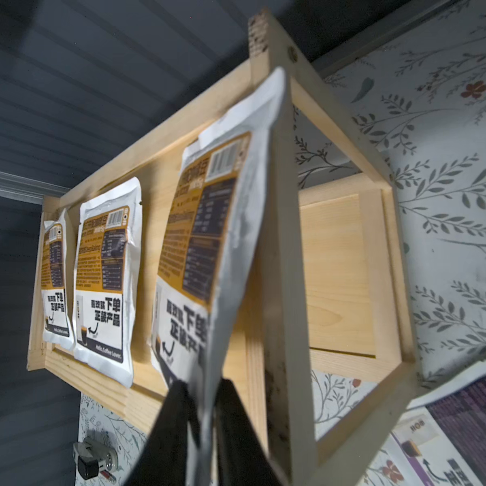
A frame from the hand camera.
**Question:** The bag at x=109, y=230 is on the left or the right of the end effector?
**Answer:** Left.

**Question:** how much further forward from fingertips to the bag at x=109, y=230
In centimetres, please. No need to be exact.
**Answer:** ~11 cm.

